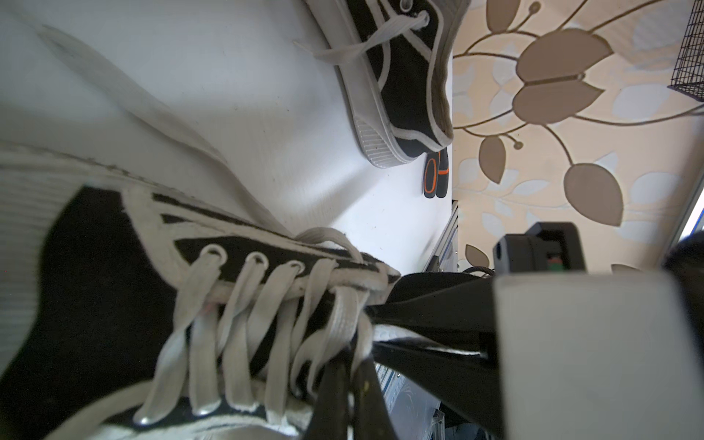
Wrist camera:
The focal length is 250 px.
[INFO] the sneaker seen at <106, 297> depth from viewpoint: 3.4 inches
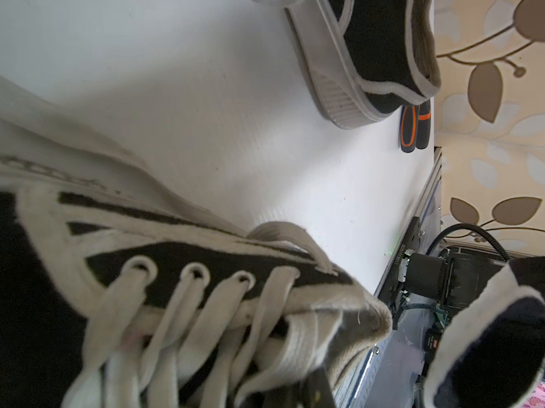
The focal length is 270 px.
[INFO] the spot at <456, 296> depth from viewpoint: 14.2 inches
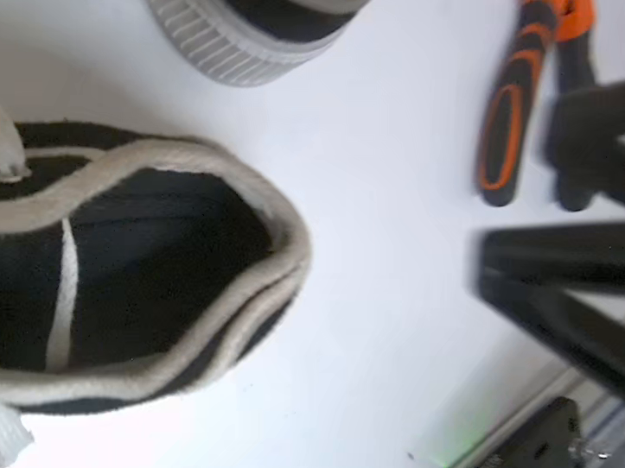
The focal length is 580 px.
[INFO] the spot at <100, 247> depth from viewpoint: 6.7 inches
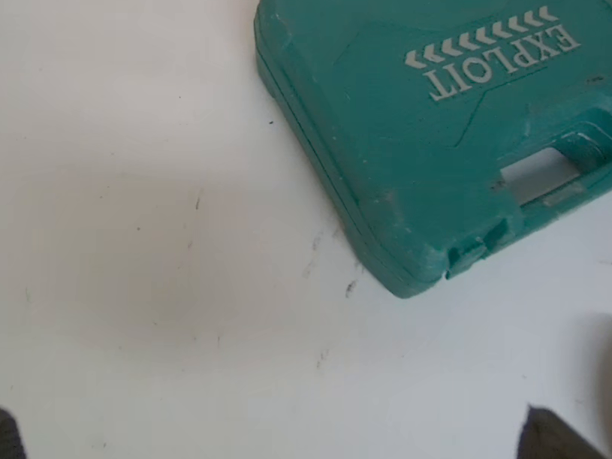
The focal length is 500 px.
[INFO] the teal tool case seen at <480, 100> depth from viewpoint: 11.1 inches
